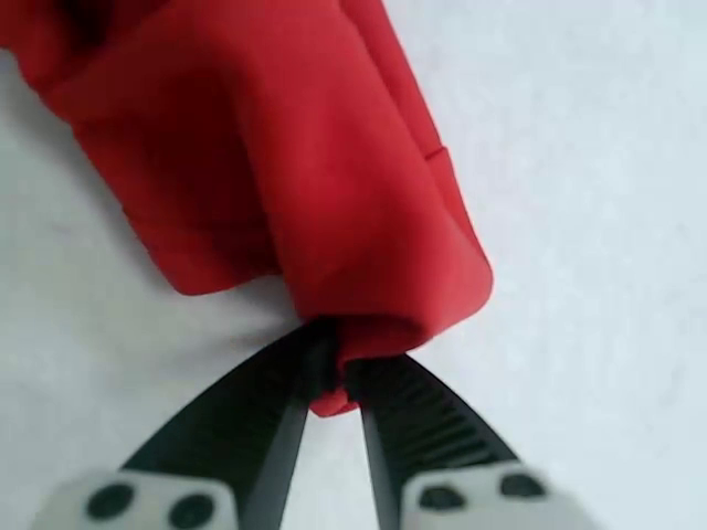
Q: With point (111, 486) as zero, what's the depth of point (282, 285)?
A: Depth difference is 46 mm.
Q: What depth would a depth sensor at the camera report for point (182, 176)?
A: It's about 107 mm away.
Q: Find the depth of point (157, 233).
A: Its depth is about 109 mm.
Q: Based on this photo, what's the distance between point (111, 486) and point (270, 147)?
A: Close to 62 mm.
